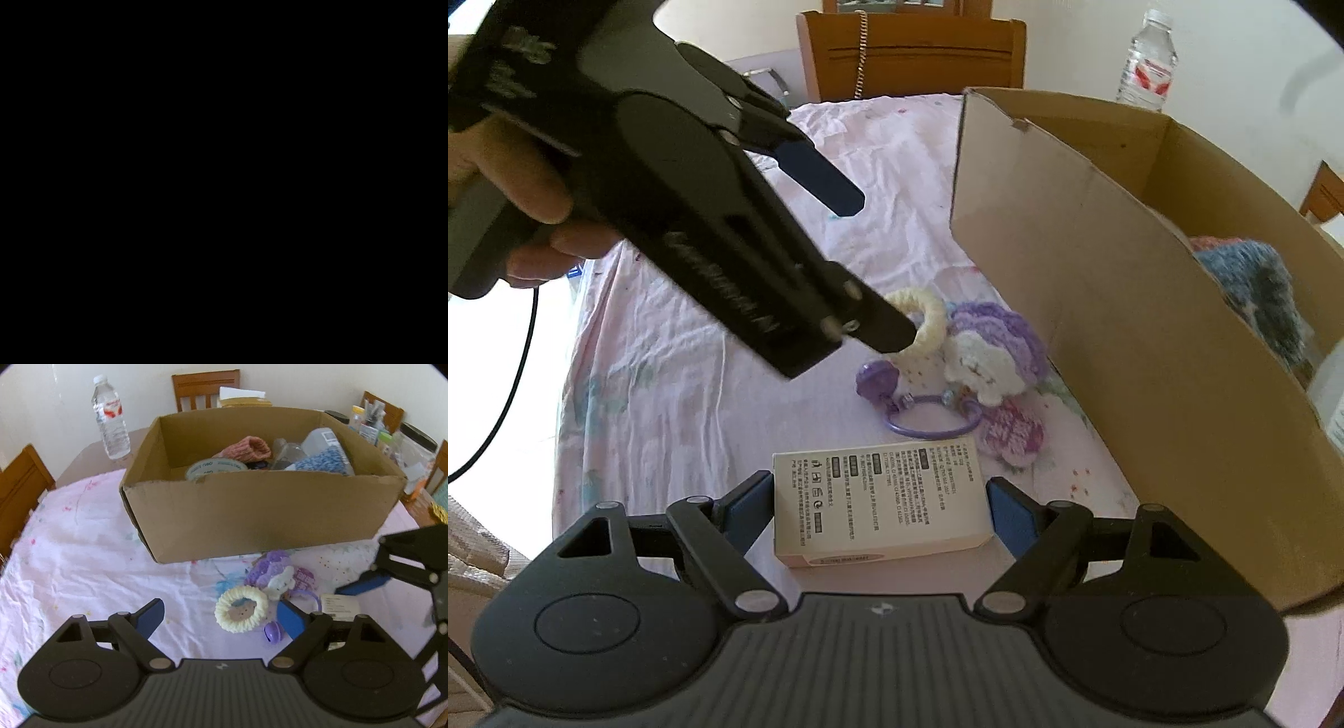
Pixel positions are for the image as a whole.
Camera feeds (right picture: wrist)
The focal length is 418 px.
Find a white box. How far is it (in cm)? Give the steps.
Location: (879, 497)
Edge pixels: (874, 446), (886, 560)
Size in the image = √((886 − 874)² + (560 − 446)²) = 115 px
True size ≈ 3.8 cm
Depth = focal length × true size / size in the image = 418 × 3.8 / 115 = 13.8 cm
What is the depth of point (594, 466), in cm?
16.7
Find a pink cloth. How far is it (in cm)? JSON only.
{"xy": [672, 392], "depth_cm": 19.6}
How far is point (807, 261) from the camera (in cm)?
11.3
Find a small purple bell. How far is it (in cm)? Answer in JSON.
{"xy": [875, 381], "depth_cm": 18.7}
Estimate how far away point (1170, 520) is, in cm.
7.3
